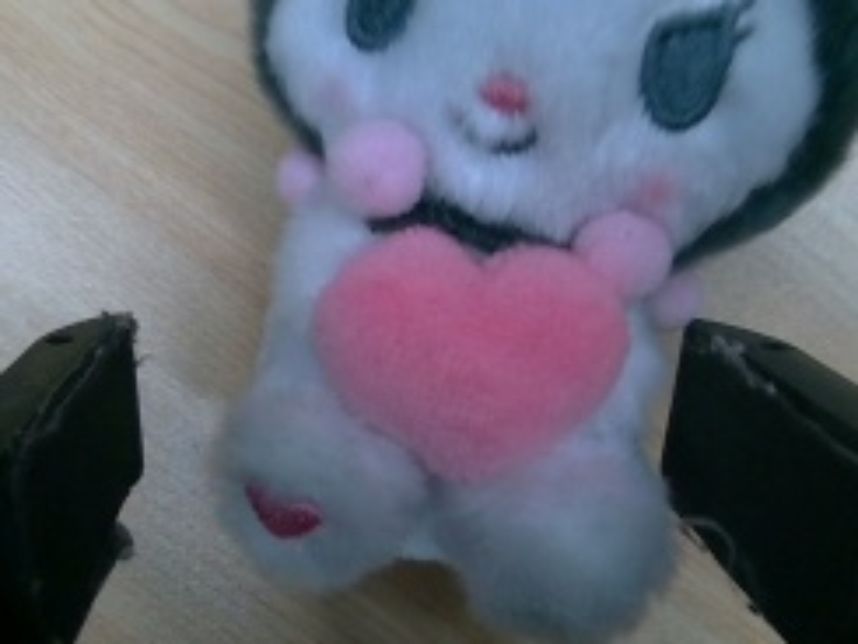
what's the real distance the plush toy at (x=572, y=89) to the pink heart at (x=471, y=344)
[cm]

2.7 cm

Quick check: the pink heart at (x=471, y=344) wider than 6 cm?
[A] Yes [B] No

B

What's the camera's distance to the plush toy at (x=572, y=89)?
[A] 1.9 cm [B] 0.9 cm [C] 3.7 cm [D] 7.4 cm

D

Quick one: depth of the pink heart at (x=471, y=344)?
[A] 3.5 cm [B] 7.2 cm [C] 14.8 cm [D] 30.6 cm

B

